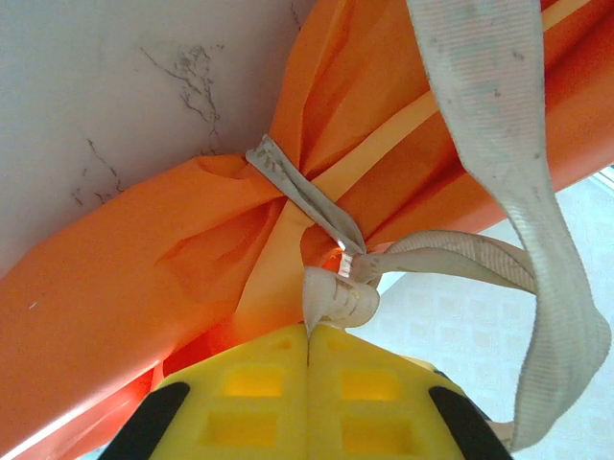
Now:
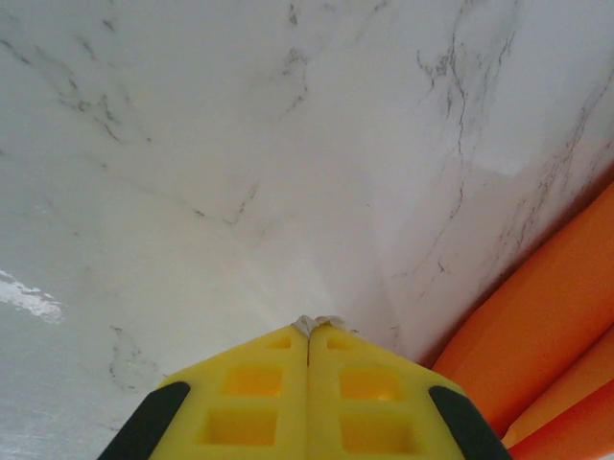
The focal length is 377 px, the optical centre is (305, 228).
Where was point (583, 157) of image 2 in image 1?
out of view
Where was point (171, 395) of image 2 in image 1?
on the gripper
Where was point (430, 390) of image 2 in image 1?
on the gripper
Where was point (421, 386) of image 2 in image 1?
on the gripper
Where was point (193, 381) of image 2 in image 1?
on the gripper
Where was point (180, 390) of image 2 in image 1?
on the gripper
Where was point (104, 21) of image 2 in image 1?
out of view
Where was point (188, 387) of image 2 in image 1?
on the gripper
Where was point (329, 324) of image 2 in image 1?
on the gripper
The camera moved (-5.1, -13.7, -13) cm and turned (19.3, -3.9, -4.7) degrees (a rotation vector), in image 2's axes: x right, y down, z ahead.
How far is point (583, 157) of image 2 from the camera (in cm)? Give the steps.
In image 1: out of view, so can't triangulate
Depth by eye ≈ 19.8 cm
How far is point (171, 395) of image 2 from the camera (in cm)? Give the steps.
In image 1: it moves with the camera, so can't triangulate
Depth by eye ≈ 6.1 cm
